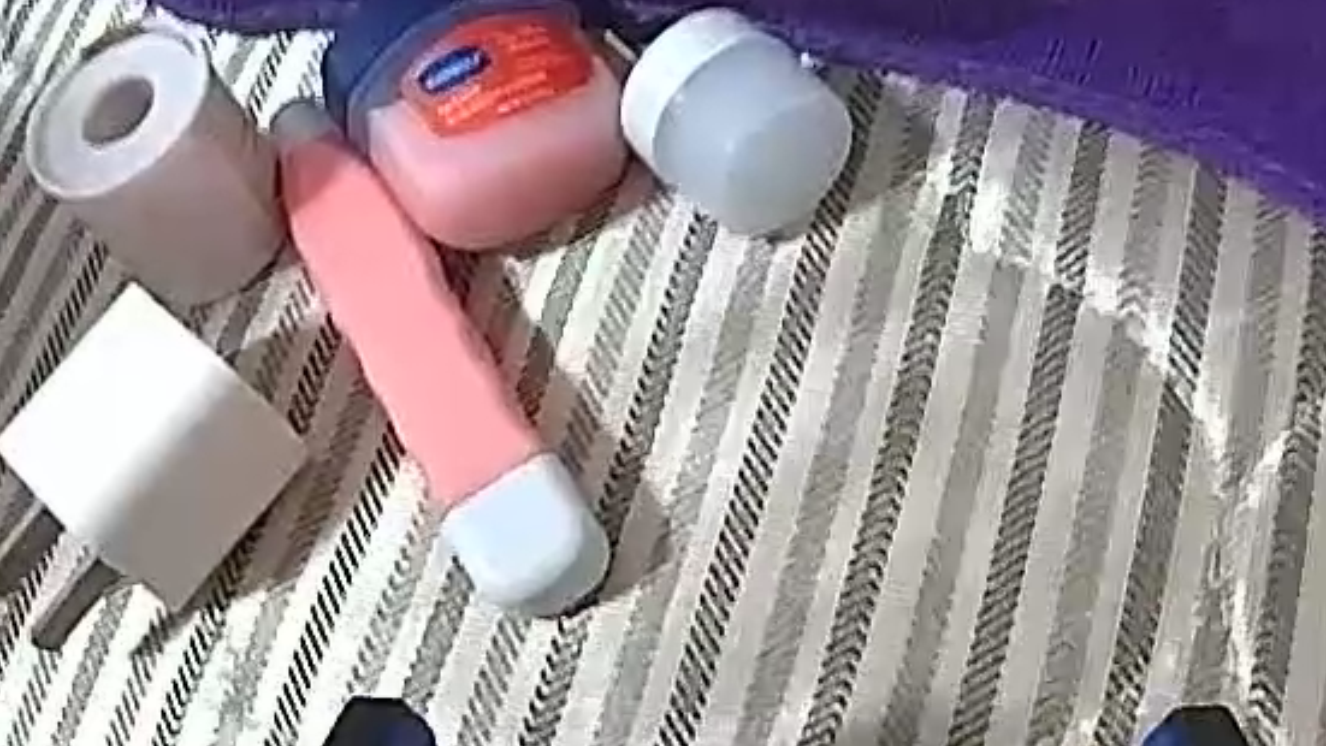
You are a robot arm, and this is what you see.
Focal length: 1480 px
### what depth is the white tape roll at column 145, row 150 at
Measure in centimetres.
17.8 cm

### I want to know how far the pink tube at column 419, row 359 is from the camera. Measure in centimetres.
17.9 cm

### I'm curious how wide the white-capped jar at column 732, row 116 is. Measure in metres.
0.029 m

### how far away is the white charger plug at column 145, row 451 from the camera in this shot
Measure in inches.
6.4 in

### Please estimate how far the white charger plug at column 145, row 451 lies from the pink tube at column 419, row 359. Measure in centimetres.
3.6 cm

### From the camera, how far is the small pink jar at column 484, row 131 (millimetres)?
183 mm

